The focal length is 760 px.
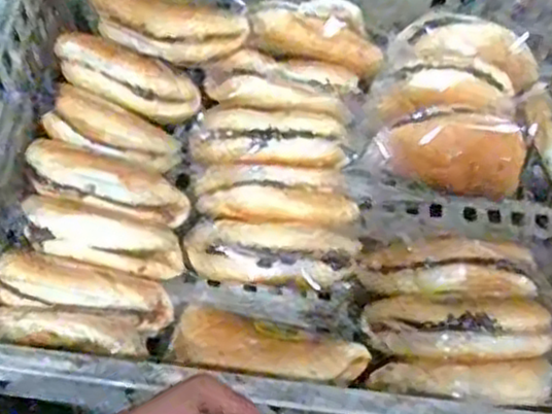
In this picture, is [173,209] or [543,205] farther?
[543,205]

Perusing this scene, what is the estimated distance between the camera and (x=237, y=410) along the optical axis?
1.127 feet

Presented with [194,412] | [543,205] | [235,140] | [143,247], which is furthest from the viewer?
[543,205]

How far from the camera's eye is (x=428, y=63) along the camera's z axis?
681mm

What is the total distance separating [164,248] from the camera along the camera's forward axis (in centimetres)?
59.9

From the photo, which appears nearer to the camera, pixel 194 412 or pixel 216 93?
pixel 194 412

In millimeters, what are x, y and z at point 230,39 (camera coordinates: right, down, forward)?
(-41, -149, 679)

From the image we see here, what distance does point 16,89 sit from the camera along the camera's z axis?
657mm

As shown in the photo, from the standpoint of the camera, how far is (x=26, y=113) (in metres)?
0.679

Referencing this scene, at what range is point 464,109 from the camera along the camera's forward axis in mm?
670

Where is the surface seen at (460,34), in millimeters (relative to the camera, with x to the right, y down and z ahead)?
(166, -155, 698)

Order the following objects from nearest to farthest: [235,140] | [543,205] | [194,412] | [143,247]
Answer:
[194,412], [143,247], [235,140], [543,205]

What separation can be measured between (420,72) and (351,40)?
0.070 metres

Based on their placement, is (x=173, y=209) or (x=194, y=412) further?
(x=173, y=209)

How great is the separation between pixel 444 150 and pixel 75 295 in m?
0.337

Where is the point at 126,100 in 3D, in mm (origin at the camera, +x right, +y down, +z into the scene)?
(-135, -96, 677)

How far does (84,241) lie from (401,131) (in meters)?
0.286

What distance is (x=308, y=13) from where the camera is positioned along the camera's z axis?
70.2cm

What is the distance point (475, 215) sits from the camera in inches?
28.22

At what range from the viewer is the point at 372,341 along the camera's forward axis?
1.988ft

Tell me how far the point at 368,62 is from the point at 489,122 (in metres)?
0.125

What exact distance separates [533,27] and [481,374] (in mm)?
362

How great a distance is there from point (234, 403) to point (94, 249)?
0.927ft
